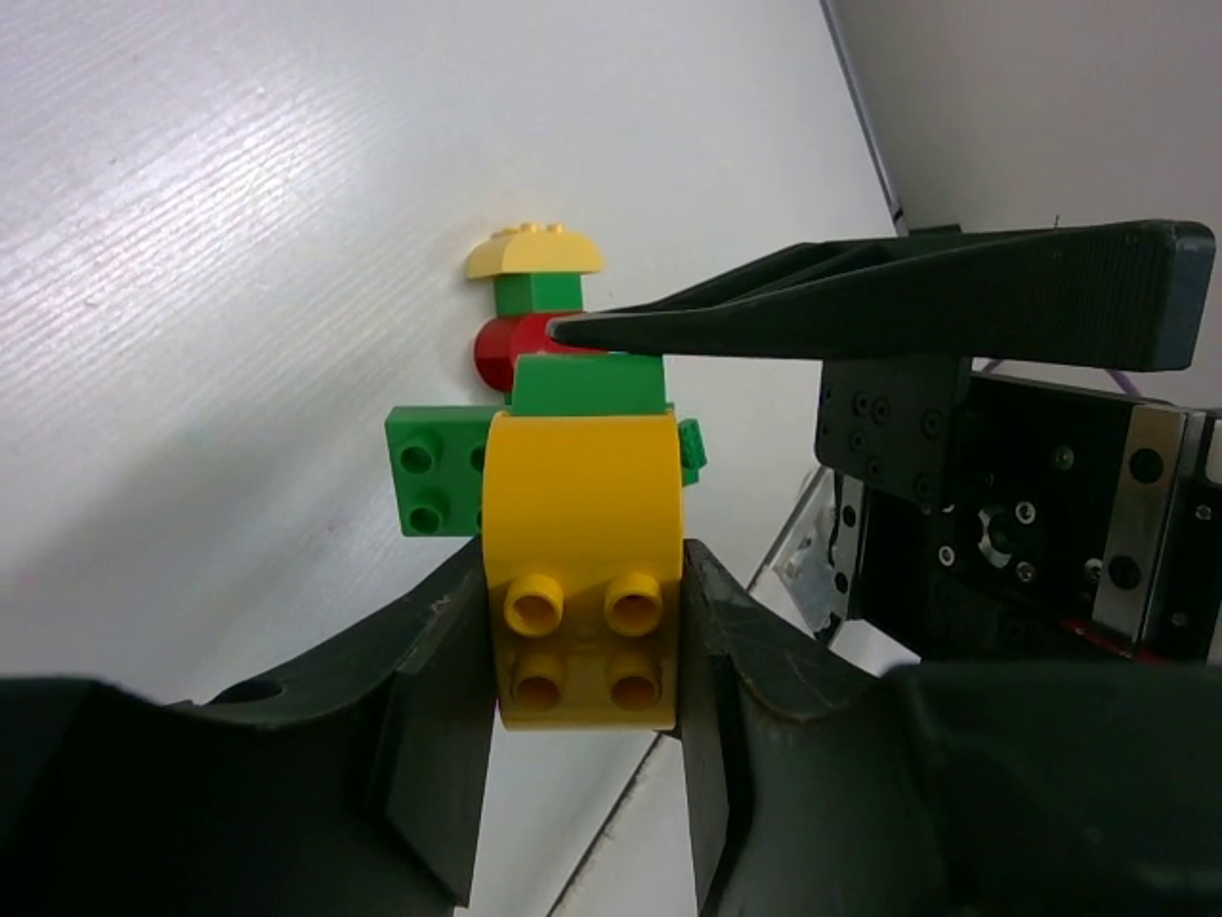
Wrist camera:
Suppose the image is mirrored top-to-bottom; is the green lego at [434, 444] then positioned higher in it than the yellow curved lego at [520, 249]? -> yes
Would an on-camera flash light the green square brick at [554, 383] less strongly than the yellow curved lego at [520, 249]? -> no
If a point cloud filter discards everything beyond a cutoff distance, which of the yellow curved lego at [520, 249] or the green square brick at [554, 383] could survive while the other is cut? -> the green square brick
